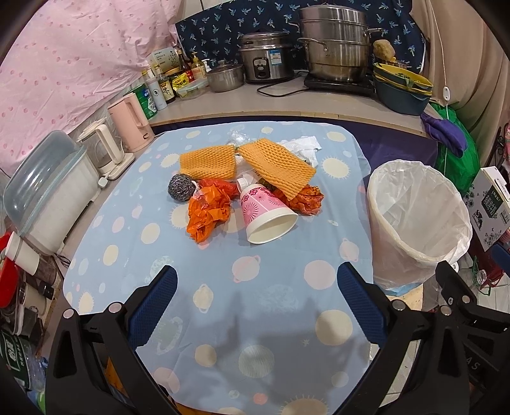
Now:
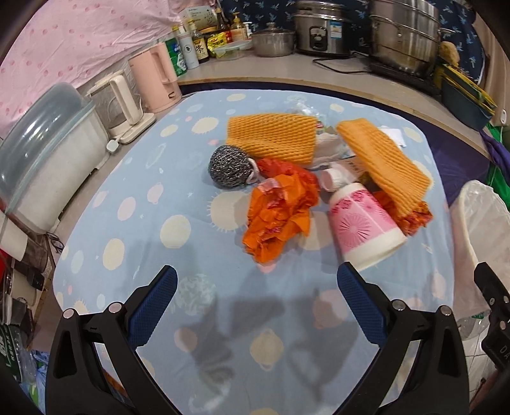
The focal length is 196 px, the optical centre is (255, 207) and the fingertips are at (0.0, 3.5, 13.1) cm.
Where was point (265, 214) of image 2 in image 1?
[198, 212]
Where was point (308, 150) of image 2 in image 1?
[229, 168]
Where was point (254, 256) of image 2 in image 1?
[195, 240]
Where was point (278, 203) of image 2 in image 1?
[207, 205]
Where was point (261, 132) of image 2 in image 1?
[200, 162]
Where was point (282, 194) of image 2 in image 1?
[205, 198]
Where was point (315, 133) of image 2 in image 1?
[234, 156]
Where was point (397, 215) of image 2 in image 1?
[287, 200]
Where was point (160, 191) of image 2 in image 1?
[140, 209]
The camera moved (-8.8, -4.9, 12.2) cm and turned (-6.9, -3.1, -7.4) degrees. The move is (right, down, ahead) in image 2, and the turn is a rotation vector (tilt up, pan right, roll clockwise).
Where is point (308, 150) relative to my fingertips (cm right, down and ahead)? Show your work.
Match in image 1: (229, 168)
Lens distortion: small
Corrected for the turn = (229, 168) rotated by (6.9, 3.1, 7.4) degrees = (246, 141)
Parallax in x = 246 − 308 = -62 px
Pixels from centre = 246 − 255 = -9 px
Depth = (focal length × move right − pixels from centre × move ahead) ÷ parallax = (196 × (-8.8) − (-9) × 12.2) ÷ (-62) = (-1724.8 − (-109.8)) ÷ (-62) = -1615 ÷ (-62) = 26.0 cm
Right of the camera ≈ 7.3 cm
Down from the camera ≈ -7.9 cm
From the fingertips = (right, down, depth) − fingertips = (7.3, -7.9, 26.0) − (0.0, 3.5, 13.1) = (7.3, -11.4, 12.9) cm
Between the fingers? no
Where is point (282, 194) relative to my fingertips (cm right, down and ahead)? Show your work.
Match in image 1: (205, 198)
Lens distortion: small
Corrected for the turn = (205, 198) rotated by (6.9, 3.1, 7.4) degrees = (219, 169)
Parallax in x = 219 − 282 = -63 px
Pixels from centre = 219 − 255 = -36 px
Depth = (focal length × move right − pixels from centre × move ahead) ÷ parallax = (196 × (-8.8) − (-36) × 12.2) ÷ (-63) = (-1724.8 − (-439.2)) ÷ (-63) = -1285.6 ÷ (-63) = 20.4 cm
Right of the camera = (x − centre x) × depth ÷ focal length = (282 − 255) × 20.4 ÷ 196 = 2.8 cm
Down from the camera = (y − centre y) × depth ÷ focal length = (194 − 207) × 20.4 ÷ 196 = -1.4 cm
From the fingertips = (right, down, depth) − fingertips = (2.8, -1.4, 20.4) − (0.0, 3.5, 13.1) = (2.8, -4.9, 7.3) cm
Between the fingers? no
